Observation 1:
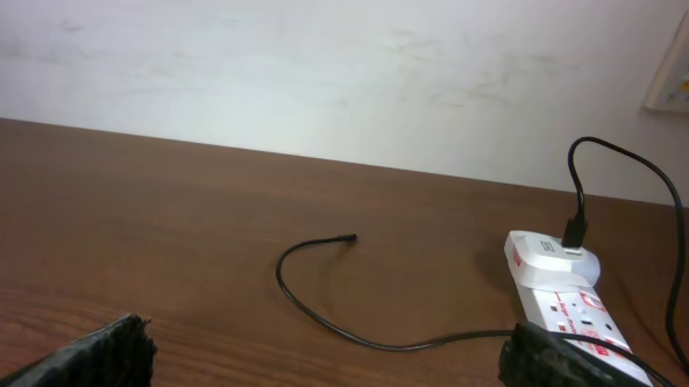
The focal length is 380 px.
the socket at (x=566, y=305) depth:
33 cm
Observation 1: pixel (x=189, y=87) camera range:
62 cm
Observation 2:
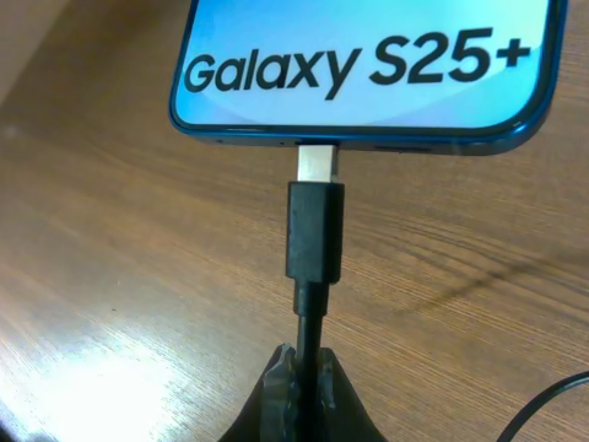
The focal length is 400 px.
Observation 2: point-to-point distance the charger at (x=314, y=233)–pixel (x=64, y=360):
46 cm
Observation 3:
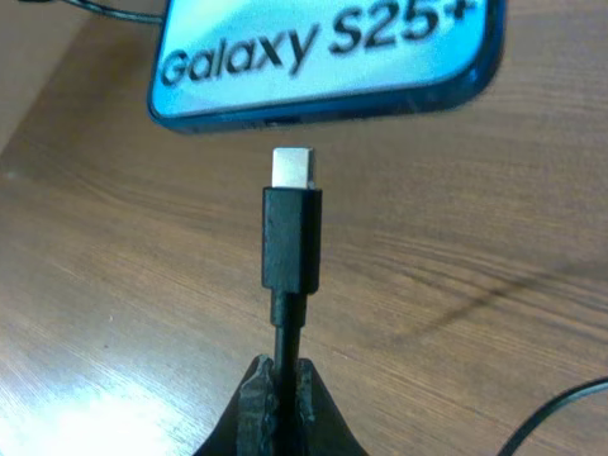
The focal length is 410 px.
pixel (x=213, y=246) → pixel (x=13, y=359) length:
30 cm
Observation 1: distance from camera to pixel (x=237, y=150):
65 cm
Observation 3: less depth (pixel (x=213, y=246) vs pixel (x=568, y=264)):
pixel (x=568, y=264)
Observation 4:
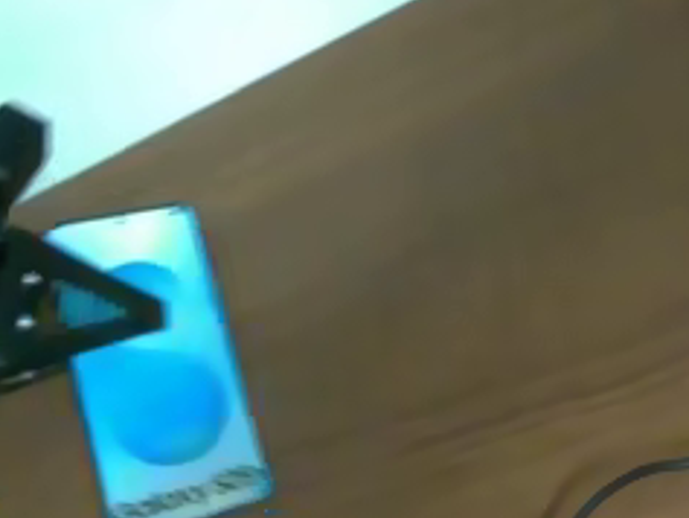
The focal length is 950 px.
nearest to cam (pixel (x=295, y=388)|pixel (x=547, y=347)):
pixel (x=547, y=347)
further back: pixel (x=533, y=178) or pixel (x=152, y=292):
pixel (x=533, y=178)
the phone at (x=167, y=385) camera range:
47 cm
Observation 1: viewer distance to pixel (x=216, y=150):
64 cm
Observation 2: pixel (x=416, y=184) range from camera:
34 cm
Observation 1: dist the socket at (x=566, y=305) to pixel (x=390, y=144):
35 cm
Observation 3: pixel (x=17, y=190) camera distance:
65 cm
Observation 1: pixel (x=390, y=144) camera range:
61 cm
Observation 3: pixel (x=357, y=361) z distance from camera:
31 cm
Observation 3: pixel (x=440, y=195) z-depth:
34 cm
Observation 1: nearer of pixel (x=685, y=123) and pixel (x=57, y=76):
pixel (x=685, y=123)
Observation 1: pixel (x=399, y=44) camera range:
54 cm
